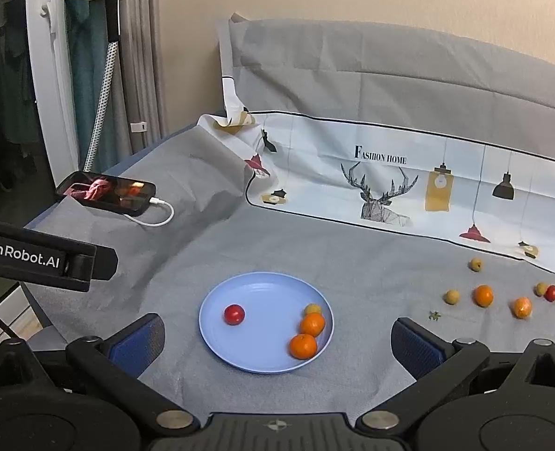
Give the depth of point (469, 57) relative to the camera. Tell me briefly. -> Roughly 25.6 in.
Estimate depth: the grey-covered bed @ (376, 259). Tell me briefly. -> 25.8 in or so.
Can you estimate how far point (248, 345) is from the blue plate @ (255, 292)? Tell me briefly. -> Roughly 4.2 in in a straight line.
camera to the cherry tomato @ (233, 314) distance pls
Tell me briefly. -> Depth: 19.8 in.
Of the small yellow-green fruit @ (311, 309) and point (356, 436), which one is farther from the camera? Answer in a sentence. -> The small yellow-green fruit @ (311, 309) lies farther out.
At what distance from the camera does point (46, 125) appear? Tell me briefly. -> Close to 39.7 in.
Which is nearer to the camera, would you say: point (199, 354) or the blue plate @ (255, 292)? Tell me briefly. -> point (199, 354)
